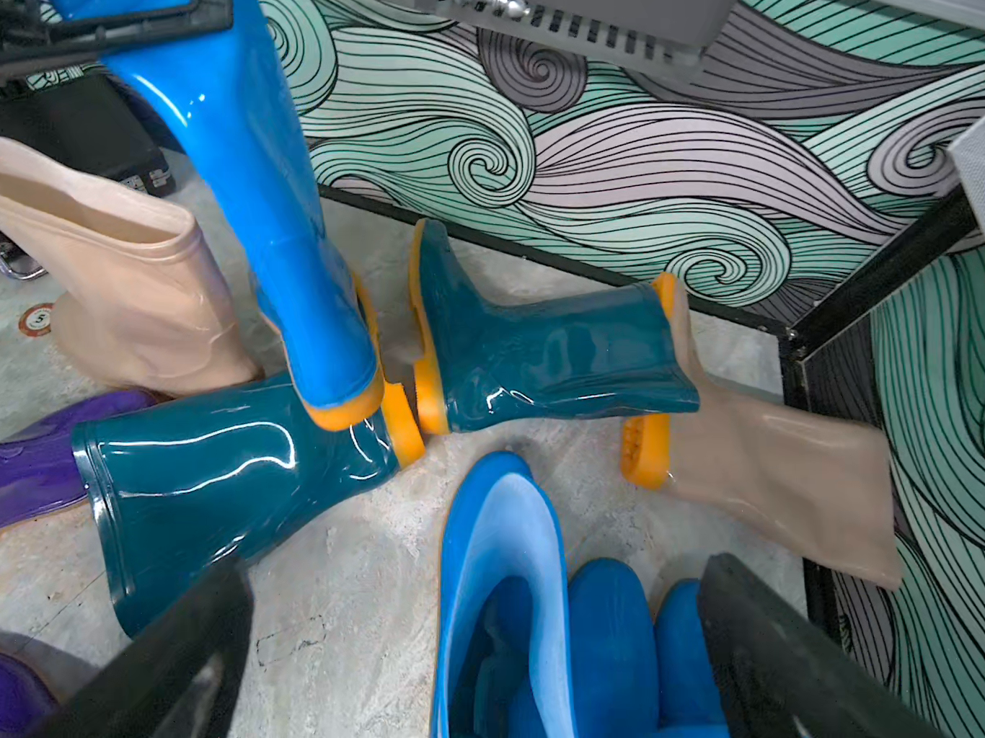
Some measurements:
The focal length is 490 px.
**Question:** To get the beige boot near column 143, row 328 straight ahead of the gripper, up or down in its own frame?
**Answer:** down

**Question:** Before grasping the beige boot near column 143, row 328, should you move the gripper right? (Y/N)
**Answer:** N

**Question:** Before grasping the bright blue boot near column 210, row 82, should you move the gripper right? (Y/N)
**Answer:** N

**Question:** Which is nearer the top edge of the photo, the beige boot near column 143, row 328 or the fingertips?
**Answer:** the beige boot near column 143, row 328

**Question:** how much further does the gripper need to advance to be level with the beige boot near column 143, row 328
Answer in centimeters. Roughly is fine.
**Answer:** ~28 cm

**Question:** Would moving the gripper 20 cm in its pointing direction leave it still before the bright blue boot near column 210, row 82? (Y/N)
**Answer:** N

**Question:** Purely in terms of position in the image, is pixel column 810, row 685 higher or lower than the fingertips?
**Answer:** lower

